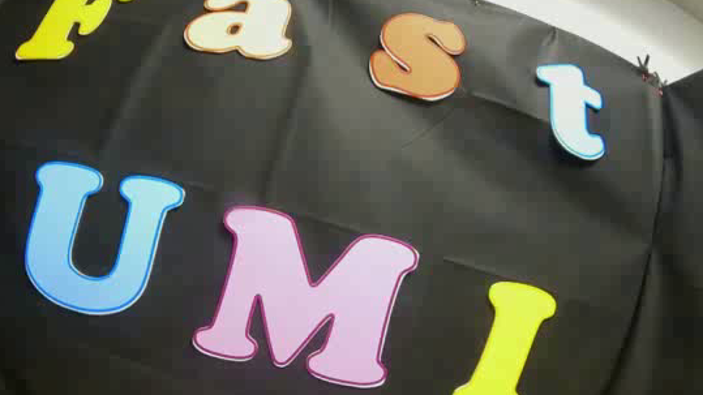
pixel (x=530, y=389) or pixel (x=523, y=137) in front: pixel (x=530, y=389)
pixel (x=611, y=181) depth (from camera) (m): 0.866
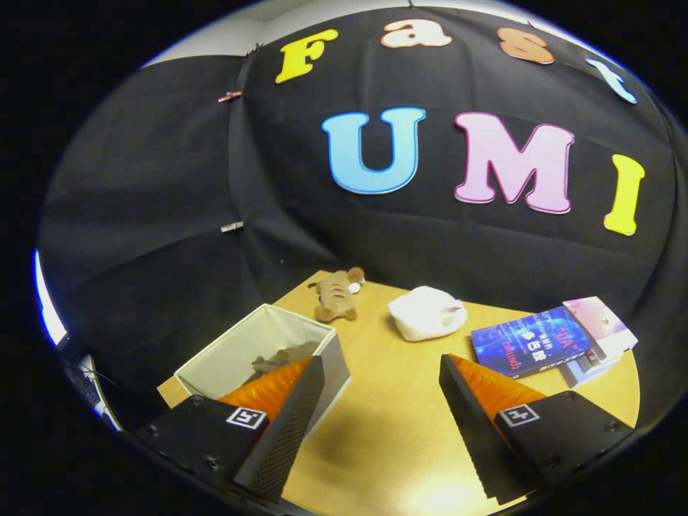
pixel (x=427, y=257) or pixel (x=493, y=428) in front: pixel (x=493, y=428)
pixel (x=221, y=184) depth (from camera) (m): 0.948
